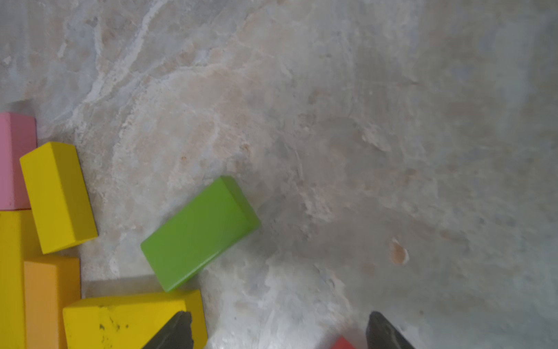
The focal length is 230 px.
Q: So how far away from us is the spot at pixel (241, 220) in this picture, in metres? Round it. Tell me briefly.
A: Looks like 0.11 metres.
Q: Quick sanity check: the spot at pixel (497, 216) more than 0.2 metres out from the camera?
A: No.
Q: I want to know how far the spot at pixel (497, 216) is from the spot at pixel (44, 151). (in metres) Round it. Tell me briefly.
A: Somewhere around 0.25 metres.
Q: closer one? the spot at pixel (447, 158) / the spot at pixel (59, 312)
Tell me briefly.
A: Going with the spot at pixel (447, 158).
Q: How far from the camera would you say the spot at pixel (317, 333) is, in metres? Round it. Tell me briefly.
A: 0.12 metres or so.
Q: Where along the depth axis is the spot at pixel (44, 151), counting from the camera, in metres? Round it. Answer in a sentence.
A: The spot at pixel (44, 151) sits about 0.14 metres away.
